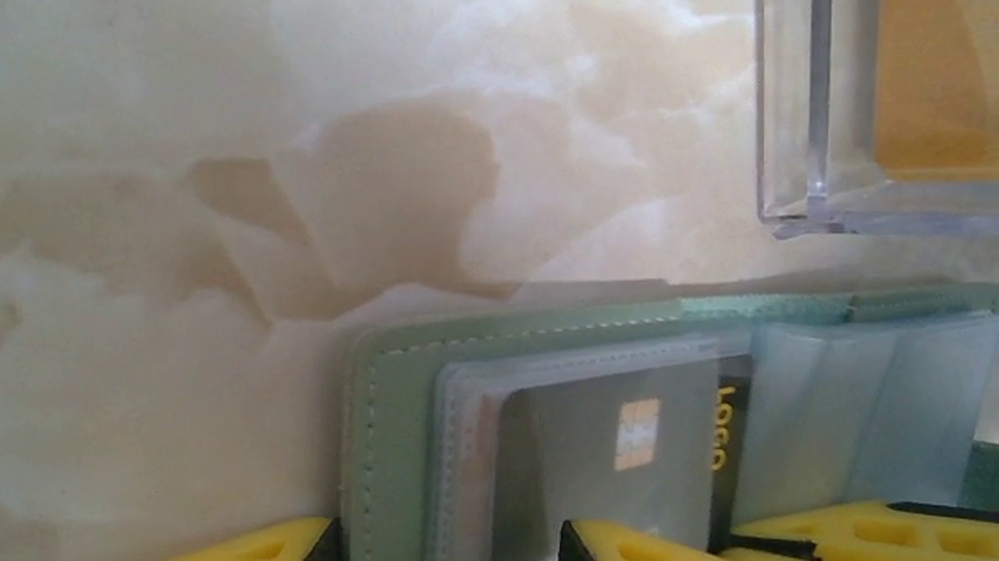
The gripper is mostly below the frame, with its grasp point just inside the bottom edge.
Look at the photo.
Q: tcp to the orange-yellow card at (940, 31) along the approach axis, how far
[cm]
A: Around 4.8 cm to go.
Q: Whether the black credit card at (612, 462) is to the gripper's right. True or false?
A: True
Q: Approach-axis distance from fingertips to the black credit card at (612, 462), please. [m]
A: Still 0.012 m.
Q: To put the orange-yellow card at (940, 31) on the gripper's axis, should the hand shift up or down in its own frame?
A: It's up.
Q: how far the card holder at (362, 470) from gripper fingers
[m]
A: Roughly 0.019 m.
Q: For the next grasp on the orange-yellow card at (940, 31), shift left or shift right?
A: Right, as far as I can tell.
